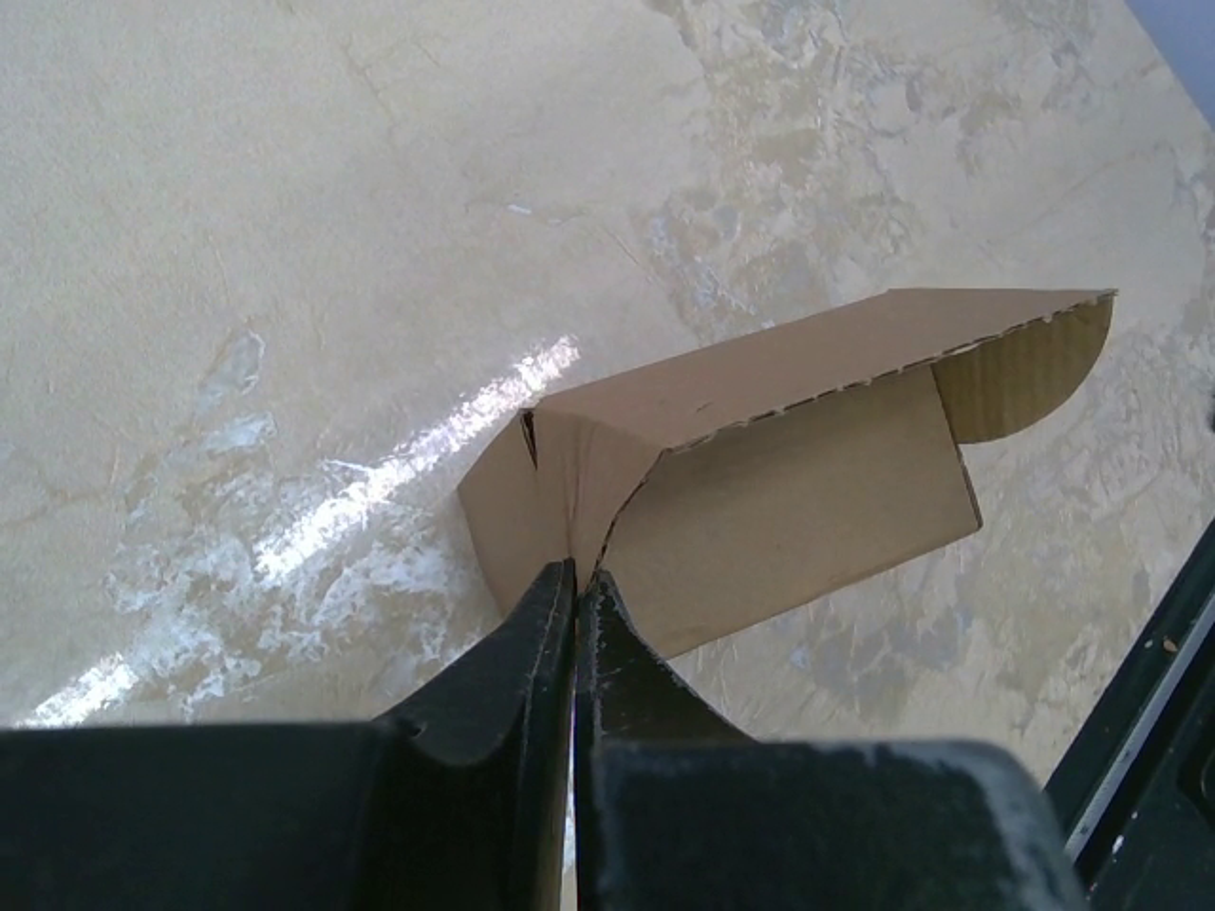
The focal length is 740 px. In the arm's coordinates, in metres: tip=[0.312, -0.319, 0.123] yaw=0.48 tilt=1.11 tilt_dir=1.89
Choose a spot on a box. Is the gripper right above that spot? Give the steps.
Box: at (745, 475)
Going straight down, the gripper lands at: (490, 608)
Offset right in the picture ≈ 0.041 m
Offset up in the picture ≈ 0.027 m
Picture right, in the arm's axes = (cos(yaw), sin(yaw)) = (cos(0.48), sin(0.48)) = (0.887, 0.462)
Picture up, in the arm's axes = (-sin(yaw), cos(yaw)) = (-0.462, 0.887)
Move = offset right · picture right + offset up · picture up = 0.041 · (0.887, 0.462) + 0.027 · (-0.462, 0.887) = (0.024, 0.043) m
New position = tip + move = (0.312, -0.319) + (0.024, 0.043) = (0.336, -0.276) m
Length of the move = √(0.024² + 0.043²) = 0.049 m
Lined up (within 0.02 m)? 0.049 ≥ 0.02, so no
